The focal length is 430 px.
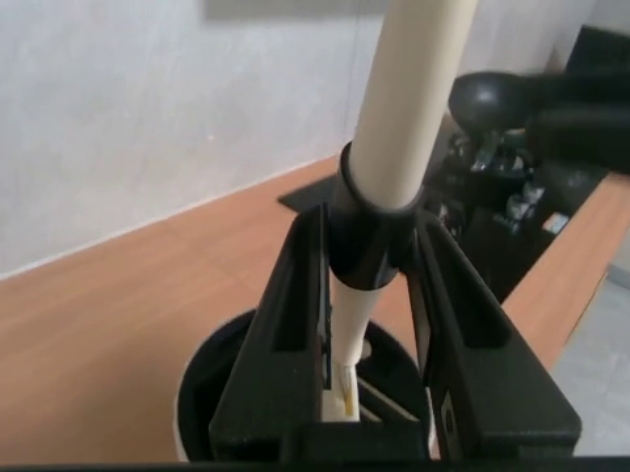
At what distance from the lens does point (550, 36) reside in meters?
1.321

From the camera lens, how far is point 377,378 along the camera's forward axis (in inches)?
9.89

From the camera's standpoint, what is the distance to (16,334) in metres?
0.504

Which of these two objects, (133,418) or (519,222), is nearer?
(133,418)

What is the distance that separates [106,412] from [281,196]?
1.536 ft

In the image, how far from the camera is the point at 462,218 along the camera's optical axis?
0.818 meters

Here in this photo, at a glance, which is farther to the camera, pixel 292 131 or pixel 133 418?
pixel 292 131

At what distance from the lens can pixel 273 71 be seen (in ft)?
2.200

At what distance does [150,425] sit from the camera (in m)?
0.424

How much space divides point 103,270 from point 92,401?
8.61 inches

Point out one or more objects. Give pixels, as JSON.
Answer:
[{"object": "handle", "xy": [411, 118]}]

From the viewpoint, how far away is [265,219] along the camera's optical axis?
0.754m

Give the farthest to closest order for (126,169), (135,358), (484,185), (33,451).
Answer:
(484,185), (126,169), (135,358), (33,451)

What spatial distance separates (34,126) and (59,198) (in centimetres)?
10.9

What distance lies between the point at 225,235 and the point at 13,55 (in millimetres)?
357

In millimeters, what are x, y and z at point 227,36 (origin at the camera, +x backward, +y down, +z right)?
(-627, -289, -125)

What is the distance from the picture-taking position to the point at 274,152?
2.506 feet

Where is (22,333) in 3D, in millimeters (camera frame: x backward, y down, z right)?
(-505, 113, -337)
